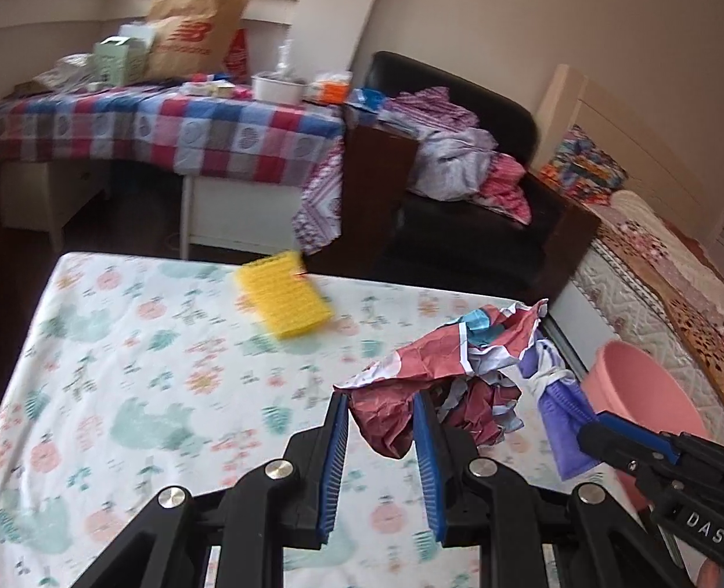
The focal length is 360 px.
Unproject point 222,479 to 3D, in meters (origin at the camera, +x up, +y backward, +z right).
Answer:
(-0.109, -0.181, -0.085)

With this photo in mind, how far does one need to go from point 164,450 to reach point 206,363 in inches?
3.06

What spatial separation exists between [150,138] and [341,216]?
57.8 cm

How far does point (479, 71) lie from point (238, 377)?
65.57 inches

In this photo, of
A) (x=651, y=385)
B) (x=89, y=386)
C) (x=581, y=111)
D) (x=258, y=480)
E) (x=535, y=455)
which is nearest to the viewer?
(x=258, y=480)

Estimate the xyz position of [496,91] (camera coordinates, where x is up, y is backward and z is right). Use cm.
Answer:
(96.4, -140.2, 61.2)

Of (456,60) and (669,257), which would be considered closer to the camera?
(669,257)

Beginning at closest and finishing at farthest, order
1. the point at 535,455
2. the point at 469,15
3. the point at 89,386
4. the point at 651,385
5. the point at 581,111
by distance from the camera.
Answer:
1. the point at 89,386
2. the point at 535,455
3. the point at 651,385
4. the point at 469,15
5. the point at 581,111

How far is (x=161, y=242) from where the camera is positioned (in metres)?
1.125

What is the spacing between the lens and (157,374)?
223mm

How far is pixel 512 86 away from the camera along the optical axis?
1384 millimetres

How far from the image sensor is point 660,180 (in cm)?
158.4

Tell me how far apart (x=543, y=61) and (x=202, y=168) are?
158.7cm

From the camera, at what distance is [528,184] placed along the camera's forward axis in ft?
3.987

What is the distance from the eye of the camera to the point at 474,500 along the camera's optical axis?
0.217ft

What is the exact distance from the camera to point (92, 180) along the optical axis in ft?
3.452

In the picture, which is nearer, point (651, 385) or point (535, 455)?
point (535, 455)

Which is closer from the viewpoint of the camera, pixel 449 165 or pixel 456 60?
pixel 449 165

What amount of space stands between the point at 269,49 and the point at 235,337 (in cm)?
150.2

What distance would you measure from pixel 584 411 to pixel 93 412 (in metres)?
0.305

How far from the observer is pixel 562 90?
129.6 cm

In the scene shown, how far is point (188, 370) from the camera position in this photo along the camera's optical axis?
23.5cm

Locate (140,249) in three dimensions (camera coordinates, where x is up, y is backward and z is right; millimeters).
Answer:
(161, -1063, -770)
